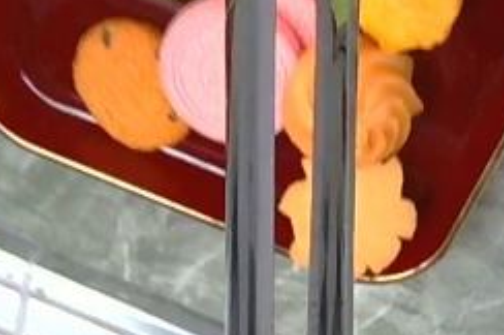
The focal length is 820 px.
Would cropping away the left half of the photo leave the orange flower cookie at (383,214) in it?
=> yes
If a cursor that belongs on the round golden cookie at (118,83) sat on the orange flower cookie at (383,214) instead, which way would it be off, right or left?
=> right
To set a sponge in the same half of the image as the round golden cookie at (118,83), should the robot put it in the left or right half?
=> left
